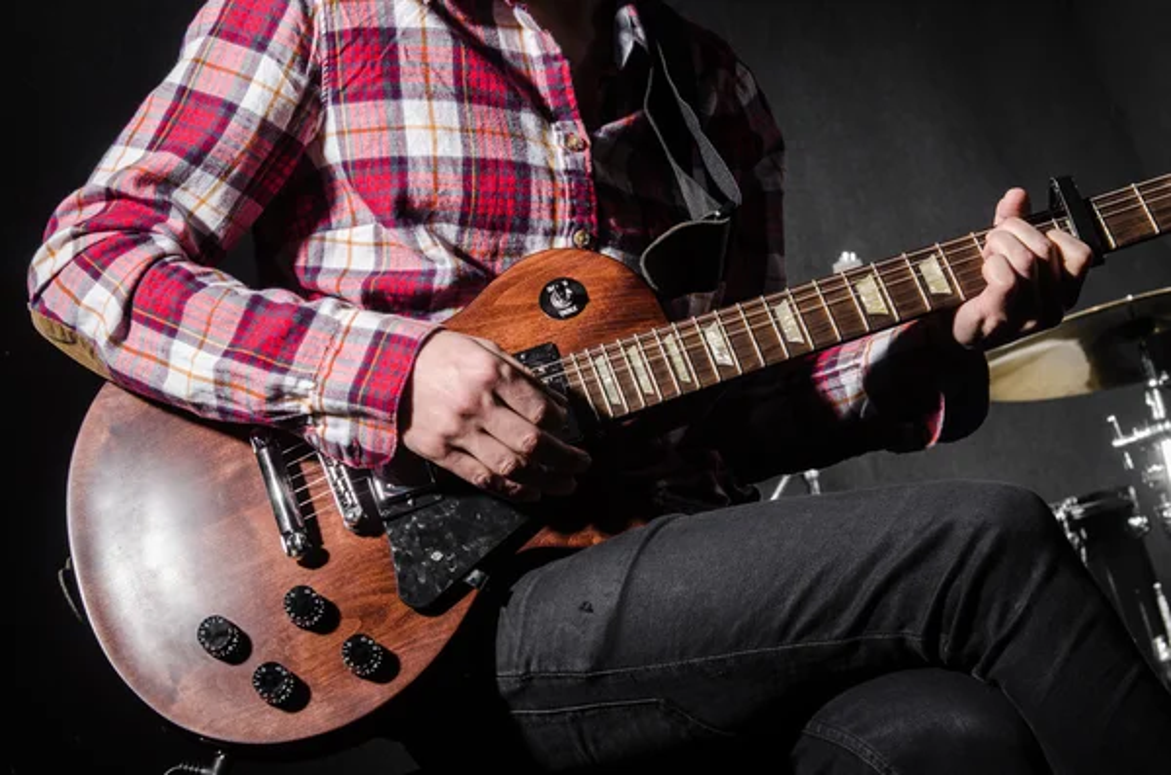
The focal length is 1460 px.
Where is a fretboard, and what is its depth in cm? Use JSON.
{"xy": [822, 311], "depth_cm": 102.5}
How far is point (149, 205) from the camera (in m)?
0.988
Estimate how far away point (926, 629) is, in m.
0.831
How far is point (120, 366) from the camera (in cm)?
95.6
